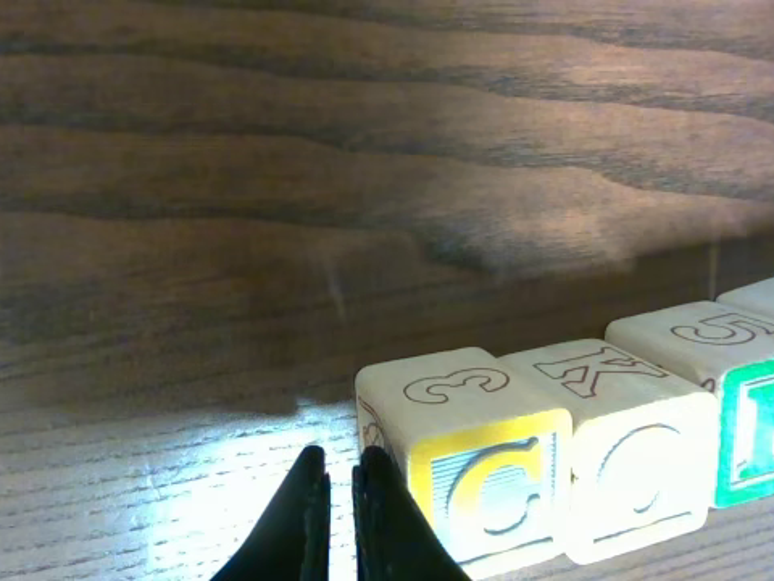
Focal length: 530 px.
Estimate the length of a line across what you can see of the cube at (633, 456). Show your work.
True span ≈ 4.0 cm
Edges: (594, 339), (662, 539)
Apparent span = √((662 - 594)² + (539 - 339)²) = 211 px
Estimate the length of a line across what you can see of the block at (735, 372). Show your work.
True span ≈ 4.0 cm
Edges: (718, 303), (765, 494)
Apparent span = √((765 - 718)² + (494 - 303)²) = 197 px
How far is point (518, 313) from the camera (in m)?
0.115
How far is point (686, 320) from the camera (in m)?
0.115
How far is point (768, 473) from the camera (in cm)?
10.0
